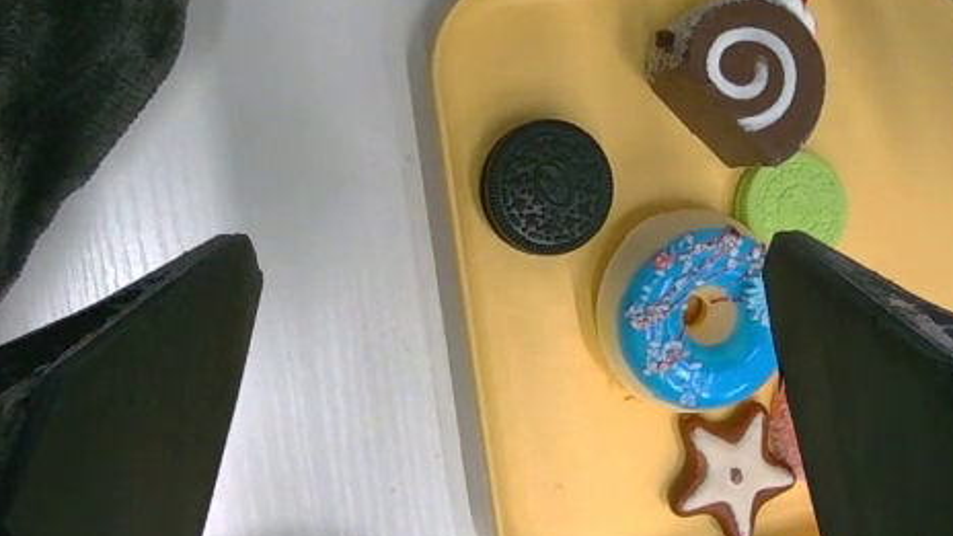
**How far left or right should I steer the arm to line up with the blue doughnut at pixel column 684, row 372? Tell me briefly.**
From here, 0.056 metres to the right.

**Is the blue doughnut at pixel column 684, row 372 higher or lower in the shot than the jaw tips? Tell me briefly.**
In the shot, the blue doughnut at pixel column 684, row 372 appears lower than the jaw tips.

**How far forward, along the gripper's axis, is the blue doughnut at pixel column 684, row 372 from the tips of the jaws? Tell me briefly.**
Roughly 0.045 metres.

